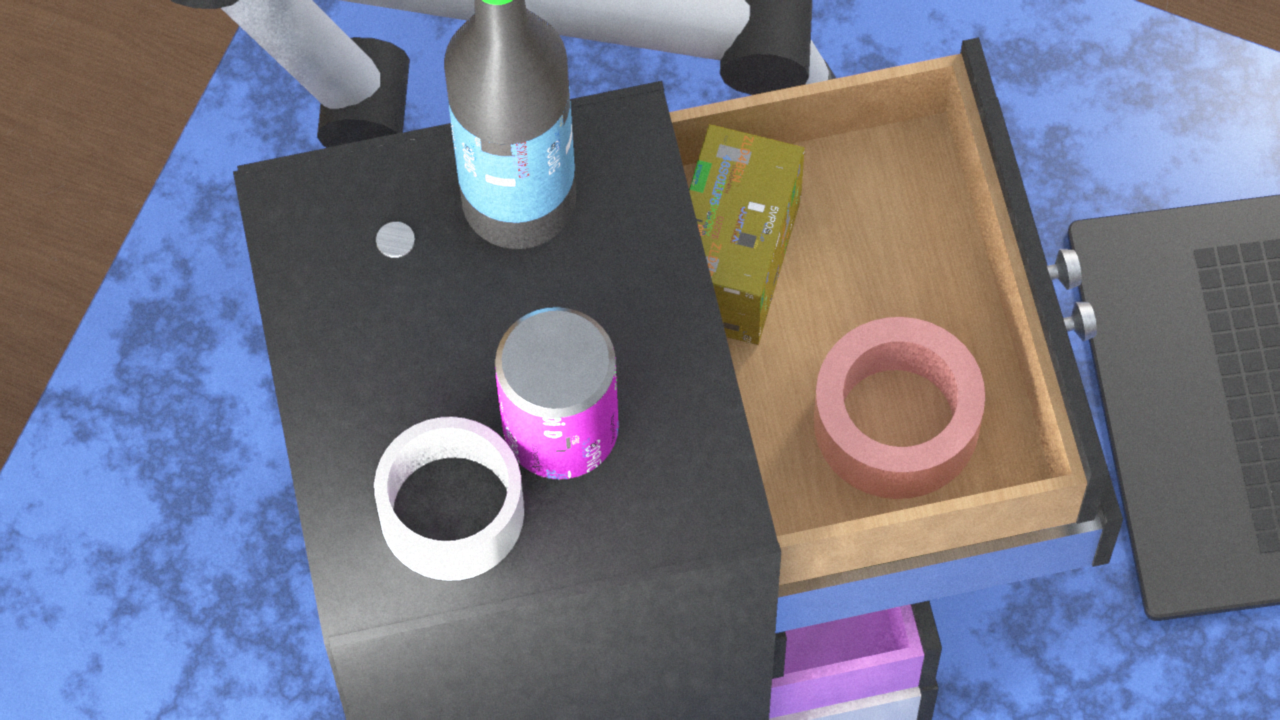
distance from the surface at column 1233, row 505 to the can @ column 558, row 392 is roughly 0.79 m
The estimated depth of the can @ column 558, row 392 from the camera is 2.13 m.
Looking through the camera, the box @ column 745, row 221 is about 2.31 m away.
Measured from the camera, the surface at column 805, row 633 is 2.58 m away.
